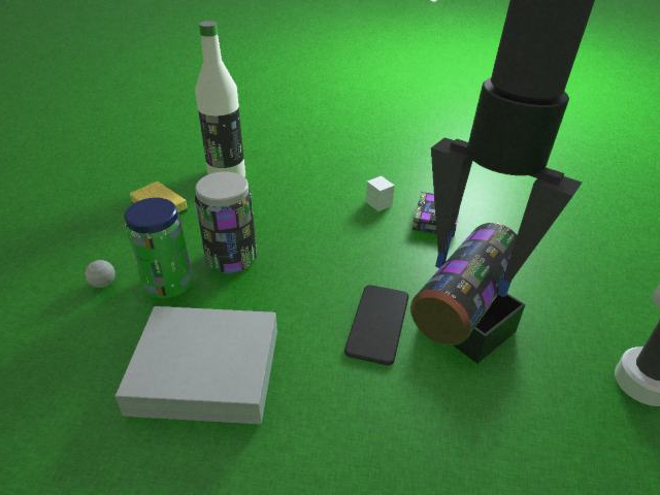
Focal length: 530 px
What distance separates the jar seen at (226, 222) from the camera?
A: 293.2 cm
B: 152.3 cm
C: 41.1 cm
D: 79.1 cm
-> D: 79.1 cm
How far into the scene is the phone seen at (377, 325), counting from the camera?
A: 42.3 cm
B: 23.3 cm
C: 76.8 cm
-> C: 76.8 cm
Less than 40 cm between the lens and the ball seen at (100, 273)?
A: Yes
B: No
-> B: No
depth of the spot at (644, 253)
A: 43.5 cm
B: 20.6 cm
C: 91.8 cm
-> C: 91.8 cm
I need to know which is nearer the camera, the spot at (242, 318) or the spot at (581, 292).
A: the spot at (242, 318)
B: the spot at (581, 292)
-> A: the spot at (242, 318)
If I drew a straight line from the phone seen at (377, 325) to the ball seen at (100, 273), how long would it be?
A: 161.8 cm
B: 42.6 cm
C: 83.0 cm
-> B: 42.6 cm
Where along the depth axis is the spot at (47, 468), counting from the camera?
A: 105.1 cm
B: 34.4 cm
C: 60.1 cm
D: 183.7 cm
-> C: 60.1 cm
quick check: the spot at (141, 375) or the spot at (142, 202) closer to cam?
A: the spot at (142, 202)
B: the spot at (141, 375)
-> B: the spot at (141, 375)
